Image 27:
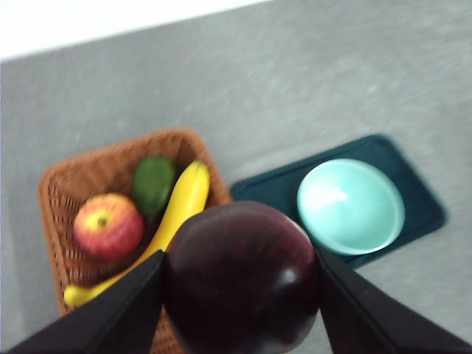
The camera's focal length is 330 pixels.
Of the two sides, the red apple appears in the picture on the left.
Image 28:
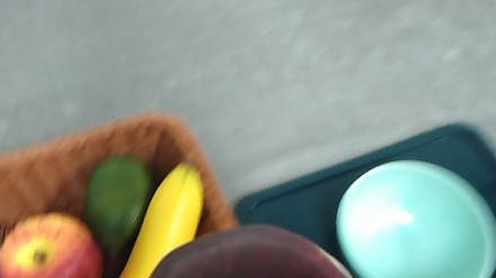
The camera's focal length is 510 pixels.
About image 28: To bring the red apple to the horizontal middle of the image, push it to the right.
